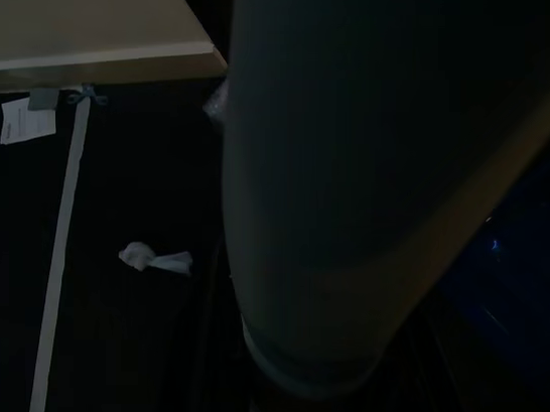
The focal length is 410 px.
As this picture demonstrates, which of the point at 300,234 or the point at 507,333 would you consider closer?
the point at 300,234

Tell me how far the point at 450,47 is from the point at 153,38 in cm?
68.8

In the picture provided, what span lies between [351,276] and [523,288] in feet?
2.063

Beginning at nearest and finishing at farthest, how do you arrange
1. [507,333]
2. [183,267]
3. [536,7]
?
[536,7]
[507,333]
[183,267]

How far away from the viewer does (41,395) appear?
732 millimetres

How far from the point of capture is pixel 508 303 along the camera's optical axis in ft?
1.921

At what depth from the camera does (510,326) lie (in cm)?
58.2

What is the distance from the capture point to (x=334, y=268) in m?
0.062

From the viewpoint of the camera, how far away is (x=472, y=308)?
59.8cm

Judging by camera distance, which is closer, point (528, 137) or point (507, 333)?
point (528, 137)

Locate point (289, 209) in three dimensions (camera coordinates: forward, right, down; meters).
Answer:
(0.061, 0.002, 0.000)

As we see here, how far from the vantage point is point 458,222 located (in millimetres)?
62

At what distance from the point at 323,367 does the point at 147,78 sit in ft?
2.545

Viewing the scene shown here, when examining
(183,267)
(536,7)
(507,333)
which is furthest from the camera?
(183,267)

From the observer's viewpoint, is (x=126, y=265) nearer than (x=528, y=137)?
No

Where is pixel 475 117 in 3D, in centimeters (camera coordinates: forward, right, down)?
(7.4, 3.7, -1.6)

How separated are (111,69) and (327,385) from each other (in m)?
0.790

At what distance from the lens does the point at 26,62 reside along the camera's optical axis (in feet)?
2.454

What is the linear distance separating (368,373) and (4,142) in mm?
965

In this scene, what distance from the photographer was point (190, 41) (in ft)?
2.130

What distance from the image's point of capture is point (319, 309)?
2.57 inches

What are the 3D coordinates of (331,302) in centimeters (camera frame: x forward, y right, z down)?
(6.5, 0.9, 1.5)
